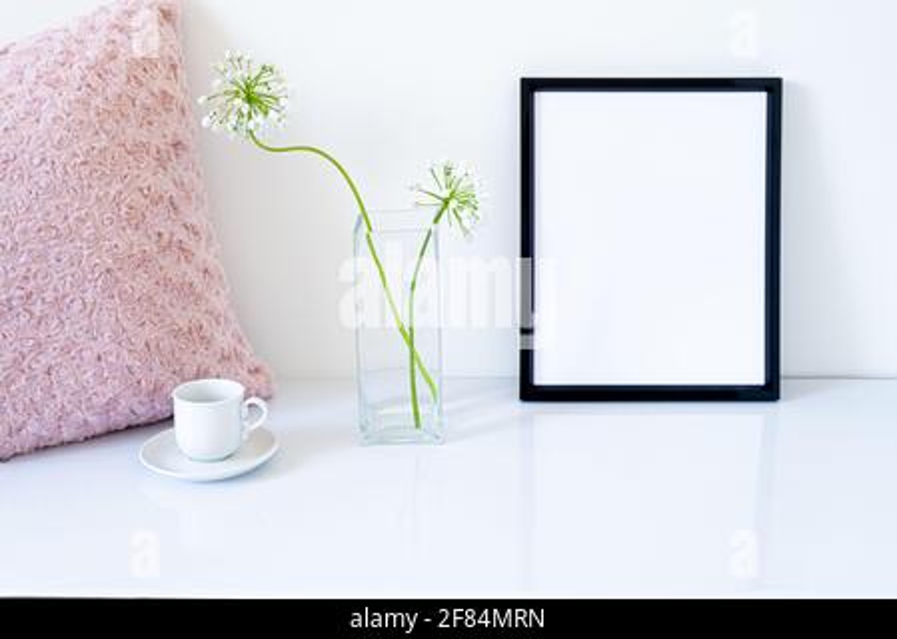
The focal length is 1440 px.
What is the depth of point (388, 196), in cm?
138.6
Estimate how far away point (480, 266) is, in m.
1.393
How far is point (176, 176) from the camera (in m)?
1.293
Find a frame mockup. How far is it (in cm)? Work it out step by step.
Position in the image: (652, 238)
Edges: (644, 398), (656, 82)
Size in the image = sqrt((656 - 644)**2 + (398 - 82)**2) = 316 px
True size ~ 29.7 cm
Depth = focal length * true size / size in the image = 1440 * 29.7 / 316 = 135.3 cm
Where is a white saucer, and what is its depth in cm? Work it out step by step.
Position in the image: (206, 470)
Edges: (140, 460), (276, 450)
Size in the image = sqrt((276 - 140)**2 + (460 - 450)**2) = 136 px
True size ~ 11.5 cm
Depth = focal length * true size / size in the image = 1440 * 11.5 / 136 = 121.8 cm
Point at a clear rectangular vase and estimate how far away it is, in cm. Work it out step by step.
Position in the image: (398, 328)
Edges: (396, 212), (400, 442)
Size in the image = sqrt((400 - 396)**2 + (442 - 212)**2) = 230 px
True size ~ 20.7 cm
Depth = focal length * true size / size in the image = 1440 * 20.7 / 230 = 129.6 cm
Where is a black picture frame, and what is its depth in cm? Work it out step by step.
Position in the image: (772, 238)
Edges: (640, 398), (668, 78)
Size in the image = sqrt((668 - 640)**2 + (398 - 78)**2) = 321 px
True size ~ 30.0 cm
Depth = focal length * true size / size in the image = 1440 * 30.0 / 321 = 134.6 cm
